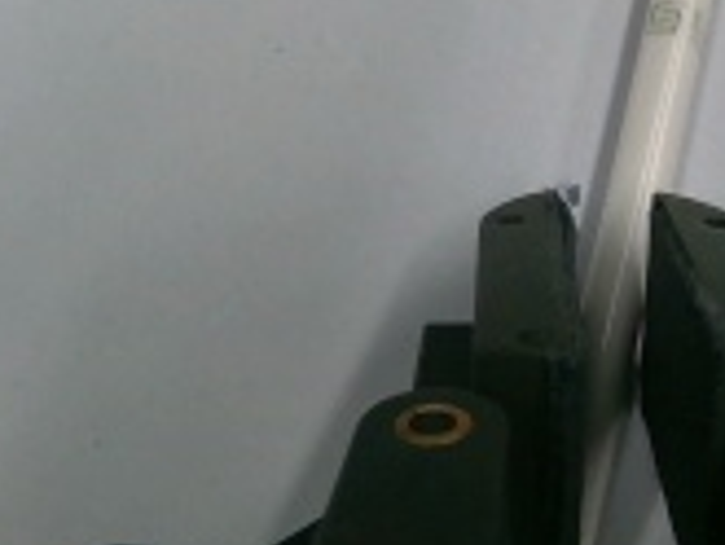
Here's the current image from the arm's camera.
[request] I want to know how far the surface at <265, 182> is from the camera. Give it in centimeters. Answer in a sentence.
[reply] The distance between the lens and the surface at <265, 182> is 12.1 cm.
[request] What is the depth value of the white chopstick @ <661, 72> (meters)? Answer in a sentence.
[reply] The white chopstick @ <661, 72> lies at roughly 0.118 m from the camera.
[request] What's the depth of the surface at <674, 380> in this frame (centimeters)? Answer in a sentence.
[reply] In camera coordinates, the surface at <674, 380> has a depth of 8.1 cm.
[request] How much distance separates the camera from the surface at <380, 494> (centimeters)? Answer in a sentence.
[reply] The depth of the surface at <380, 494> is 6.3 cm.
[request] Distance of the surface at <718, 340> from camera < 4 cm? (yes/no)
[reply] No.
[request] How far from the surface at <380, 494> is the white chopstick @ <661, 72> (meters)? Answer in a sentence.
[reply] In the real scene, the white chopstick @ <661, 72> and the surface at <380, 494> are separated by 0.078 m, point to point.
